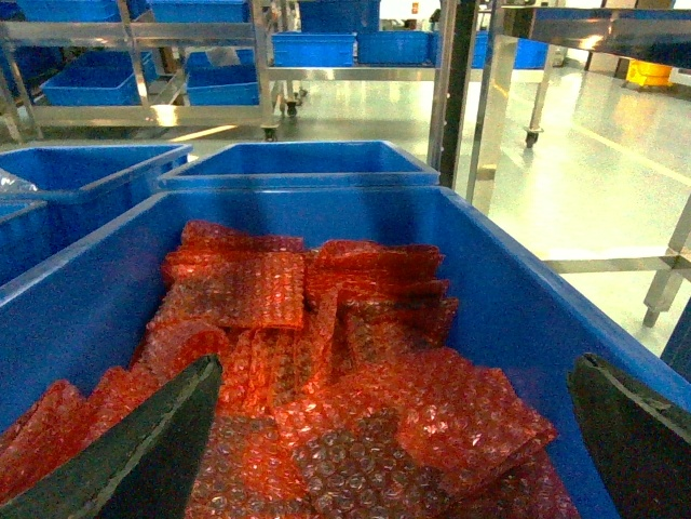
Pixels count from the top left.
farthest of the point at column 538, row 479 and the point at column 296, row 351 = point at column 296, row 351
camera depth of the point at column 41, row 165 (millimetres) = 930
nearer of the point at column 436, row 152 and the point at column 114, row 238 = point at column 114, row 238
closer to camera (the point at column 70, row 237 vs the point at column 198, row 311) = point at column 198, row 311
